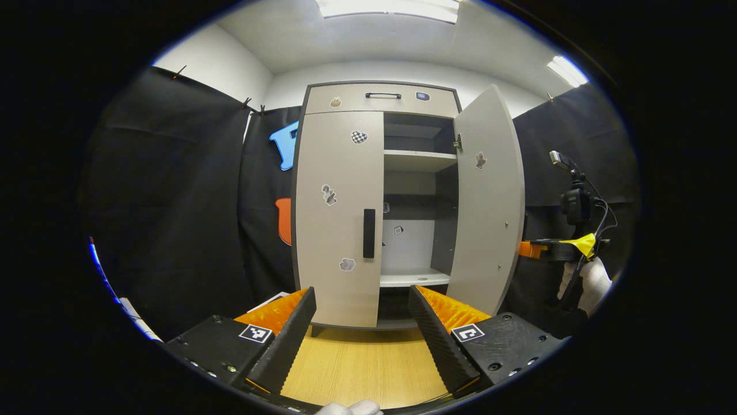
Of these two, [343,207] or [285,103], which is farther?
[285,103]

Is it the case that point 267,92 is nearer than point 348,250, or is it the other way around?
point 348,250

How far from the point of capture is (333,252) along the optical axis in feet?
1.637

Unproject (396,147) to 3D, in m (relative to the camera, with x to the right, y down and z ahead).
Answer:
(0.124, -0.307, 0.746)

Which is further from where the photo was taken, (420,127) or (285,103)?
(285,103)

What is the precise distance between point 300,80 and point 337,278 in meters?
1.725

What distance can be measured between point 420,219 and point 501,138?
0.577 meters

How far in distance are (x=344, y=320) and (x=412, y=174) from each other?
72.7 centimetres

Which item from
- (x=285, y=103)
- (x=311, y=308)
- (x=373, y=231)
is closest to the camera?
(x=311, y=308)

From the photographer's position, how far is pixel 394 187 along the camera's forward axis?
31.06 inches

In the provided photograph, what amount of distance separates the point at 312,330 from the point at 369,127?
91.3 cm

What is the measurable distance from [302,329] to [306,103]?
24.99 inches

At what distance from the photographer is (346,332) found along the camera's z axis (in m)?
0.631

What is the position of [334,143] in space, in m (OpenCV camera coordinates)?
(-0.094, -0.211, 0.482)

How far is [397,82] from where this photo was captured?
478 mm

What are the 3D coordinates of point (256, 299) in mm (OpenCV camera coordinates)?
(-795, 729, 971)

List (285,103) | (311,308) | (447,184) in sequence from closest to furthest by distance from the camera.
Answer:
(311,308) < (447,184) < (285,103)

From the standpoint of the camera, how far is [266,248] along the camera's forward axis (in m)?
0.974

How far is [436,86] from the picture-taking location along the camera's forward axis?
0.479 meters

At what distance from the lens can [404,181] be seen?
789mm

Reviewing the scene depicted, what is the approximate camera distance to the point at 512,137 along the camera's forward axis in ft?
0.766

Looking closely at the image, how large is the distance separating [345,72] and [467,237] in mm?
1660

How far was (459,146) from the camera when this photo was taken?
0.471 meters
